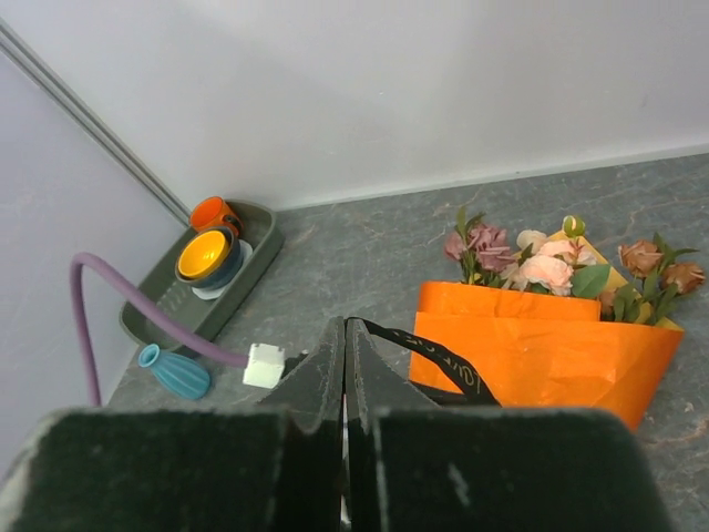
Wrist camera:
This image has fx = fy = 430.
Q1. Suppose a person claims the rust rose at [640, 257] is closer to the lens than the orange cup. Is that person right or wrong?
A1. Right.

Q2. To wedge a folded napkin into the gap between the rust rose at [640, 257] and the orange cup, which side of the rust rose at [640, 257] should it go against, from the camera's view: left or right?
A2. Left.

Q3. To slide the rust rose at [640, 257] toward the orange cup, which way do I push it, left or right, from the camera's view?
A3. Left.

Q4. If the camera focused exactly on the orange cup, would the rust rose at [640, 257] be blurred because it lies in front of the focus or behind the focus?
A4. In front of the focus.

